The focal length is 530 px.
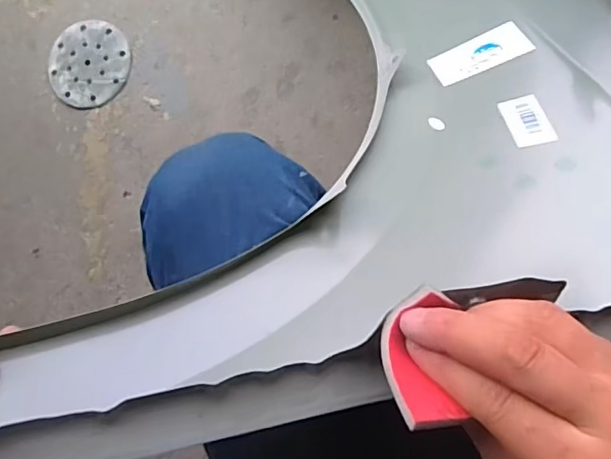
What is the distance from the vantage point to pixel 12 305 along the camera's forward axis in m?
0.782

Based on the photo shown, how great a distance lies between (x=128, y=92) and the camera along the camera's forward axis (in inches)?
31.19

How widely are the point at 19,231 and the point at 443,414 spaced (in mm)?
760

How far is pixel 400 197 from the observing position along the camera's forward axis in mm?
400

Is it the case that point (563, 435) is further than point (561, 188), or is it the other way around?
point (561, 188)

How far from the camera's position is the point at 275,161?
399 mm

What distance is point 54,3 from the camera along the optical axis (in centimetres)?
80.8

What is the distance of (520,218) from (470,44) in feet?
0.740

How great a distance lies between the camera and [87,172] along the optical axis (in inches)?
31.11

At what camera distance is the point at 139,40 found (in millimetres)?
791

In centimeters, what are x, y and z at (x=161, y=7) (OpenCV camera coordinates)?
(-21.5, -33.2, 78.7)

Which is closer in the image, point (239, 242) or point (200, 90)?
point (239, 242)

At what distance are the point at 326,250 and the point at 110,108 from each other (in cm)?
56.2

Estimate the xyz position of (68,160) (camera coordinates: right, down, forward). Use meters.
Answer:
(-0.357, -0.104, 0.791)

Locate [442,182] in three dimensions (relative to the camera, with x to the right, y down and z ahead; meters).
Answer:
(0.107, -0.036, 0.408)

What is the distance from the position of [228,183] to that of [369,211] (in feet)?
0.346

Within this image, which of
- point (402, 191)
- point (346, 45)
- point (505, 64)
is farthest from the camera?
point (346, 45)

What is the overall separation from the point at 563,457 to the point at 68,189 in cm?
76.6

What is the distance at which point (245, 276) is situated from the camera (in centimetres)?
35.1

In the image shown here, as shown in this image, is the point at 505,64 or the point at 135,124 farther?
the point at 135,124

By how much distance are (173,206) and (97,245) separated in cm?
47.4

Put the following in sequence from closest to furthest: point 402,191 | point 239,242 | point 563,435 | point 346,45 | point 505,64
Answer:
point 563,435, point 239,242, point 402,191, point 505,64, point 346,45

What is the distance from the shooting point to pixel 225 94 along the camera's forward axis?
773 mm
